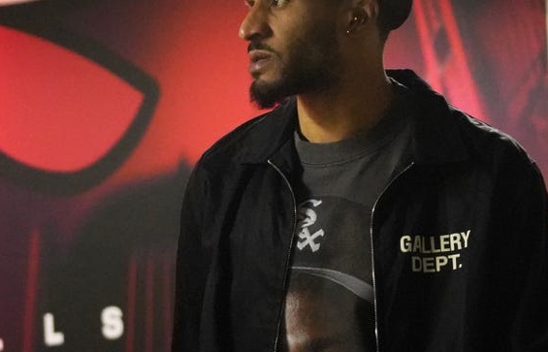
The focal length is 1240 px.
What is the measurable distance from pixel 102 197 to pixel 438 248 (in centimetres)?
200

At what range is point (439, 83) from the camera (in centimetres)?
462

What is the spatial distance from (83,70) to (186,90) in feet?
1.14

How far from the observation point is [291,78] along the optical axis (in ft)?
5.38

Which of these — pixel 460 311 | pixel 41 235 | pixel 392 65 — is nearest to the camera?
pixel 460 311

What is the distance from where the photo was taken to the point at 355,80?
170 cm

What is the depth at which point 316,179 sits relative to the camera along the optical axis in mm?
1697

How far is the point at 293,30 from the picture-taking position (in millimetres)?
1646

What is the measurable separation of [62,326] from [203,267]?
1.73 m

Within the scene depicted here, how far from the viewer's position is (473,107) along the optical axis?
4812 millimetres

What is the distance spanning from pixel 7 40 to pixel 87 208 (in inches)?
19.8

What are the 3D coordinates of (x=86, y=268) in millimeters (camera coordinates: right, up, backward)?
(-520, -257, -3454)

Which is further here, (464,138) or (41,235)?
(41,235)

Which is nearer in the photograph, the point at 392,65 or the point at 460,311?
the point at 460,311

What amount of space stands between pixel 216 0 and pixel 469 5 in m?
1.40

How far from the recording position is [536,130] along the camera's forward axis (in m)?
5.17

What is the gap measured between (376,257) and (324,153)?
0.19 m

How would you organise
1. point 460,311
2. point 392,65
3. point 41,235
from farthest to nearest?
point 392,65
point 41,235
point 460,311

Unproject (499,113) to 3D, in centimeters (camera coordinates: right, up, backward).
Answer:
(90, 25, -496)

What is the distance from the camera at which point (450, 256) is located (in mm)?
1604

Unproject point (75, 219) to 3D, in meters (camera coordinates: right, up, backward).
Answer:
(-0.55, -0.12, -3.44)

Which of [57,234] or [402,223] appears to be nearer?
[402,223]

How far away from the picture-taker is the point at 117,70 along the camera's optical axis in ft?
11.5
